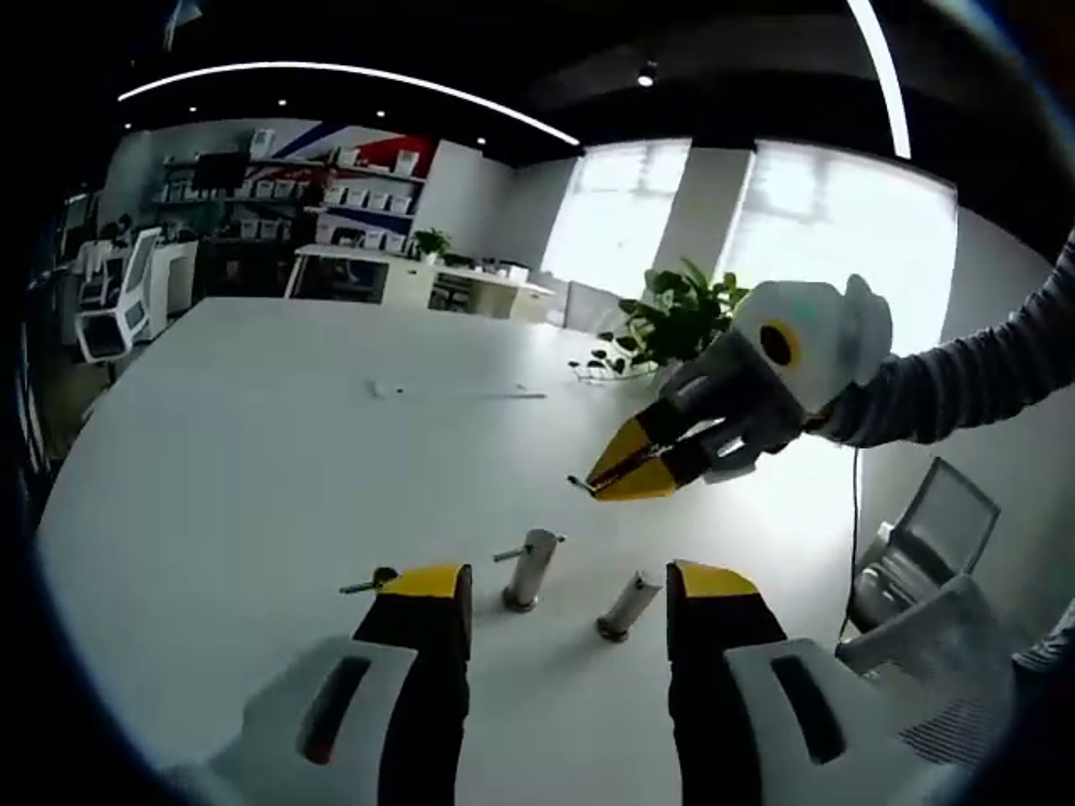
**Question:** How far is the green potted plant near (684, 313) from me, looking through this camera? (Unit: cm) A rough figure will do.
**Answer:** 79 centimeters

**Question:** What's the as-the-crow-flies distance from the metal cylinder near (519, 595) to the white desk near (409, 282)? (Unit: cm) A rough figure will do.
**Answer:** 285 centimeters

